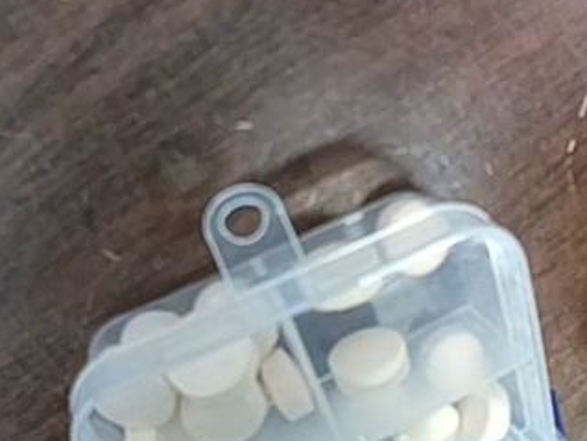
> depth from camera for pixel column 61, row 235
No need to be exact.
I'd estimate 8 centimetres.
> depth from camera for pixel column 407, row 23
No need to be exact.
I'd estimate 9 centimetres.
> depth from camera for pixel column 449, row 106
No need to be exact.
I'd estimate 9 centimetres.
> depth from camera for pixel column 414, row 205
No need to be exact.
I'd estimate 9 centimetres.
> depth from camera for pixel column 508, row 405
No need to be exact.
I'd estimate 10 centimetres.
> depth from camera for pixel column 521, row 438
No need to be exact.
I'd estimate 10 centimetres.
